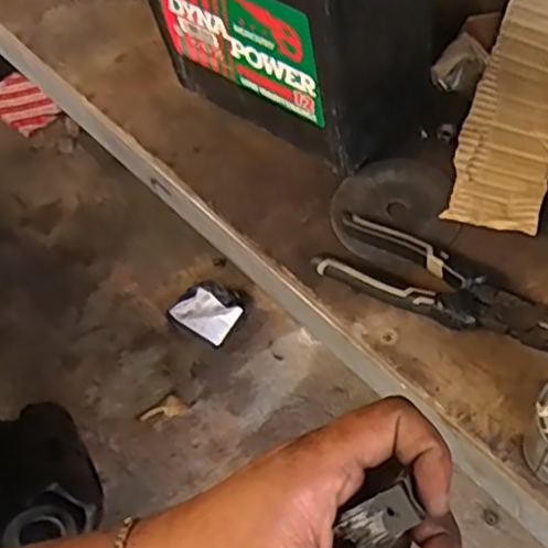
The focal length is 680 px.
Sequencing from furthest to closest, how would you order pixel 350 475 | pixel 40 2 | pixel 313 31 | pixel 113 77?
pixel 40 2 → pixel 113 77 → pixel 313 31 → pixel 350 475

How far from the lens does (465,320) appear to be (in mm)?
459

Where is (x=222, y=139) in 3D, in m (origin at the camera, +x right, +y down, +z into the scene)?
(-0.040, -0.114, 0.611)

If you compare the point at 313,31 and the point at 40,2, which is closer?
the point at 313,31

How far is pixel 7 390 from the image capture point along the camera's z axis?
1.692 m

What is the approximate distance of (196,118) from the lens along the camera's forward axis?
0.627m

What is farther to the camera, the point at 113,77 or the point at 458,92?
the point at 113,77

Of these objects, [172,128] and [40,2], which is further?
[40,2]

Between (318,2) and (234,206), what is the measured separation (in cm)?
18.9

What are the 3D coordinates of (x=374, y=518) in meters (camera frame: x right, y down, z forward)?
(0.039, 0.094, 0.257)

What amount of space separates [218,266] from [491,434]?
4.598ft

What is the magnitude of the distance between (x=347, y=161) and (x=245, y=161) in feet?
0.306

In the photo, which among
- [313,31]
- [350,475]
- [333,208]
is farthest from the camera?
[333,208]

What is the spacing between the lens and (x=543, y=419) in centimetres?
36.7

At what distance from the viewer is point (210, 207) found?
1.910 feet

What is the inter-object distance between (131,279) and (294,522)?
156.1 cm

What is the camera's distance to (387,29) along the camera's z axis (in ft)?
1.651

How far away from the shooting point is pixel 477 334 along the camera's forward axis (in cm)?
46.7

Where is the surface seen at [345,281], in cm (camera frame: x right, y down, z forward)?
(5.4, 0.6, 50.2)

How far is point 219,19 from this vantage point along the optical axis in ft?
1.742

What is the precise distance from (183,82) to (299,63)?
0.568 feet

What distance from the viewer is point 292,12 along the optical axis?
0.463 meters

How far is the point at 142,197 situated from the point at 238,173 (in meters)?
1.331
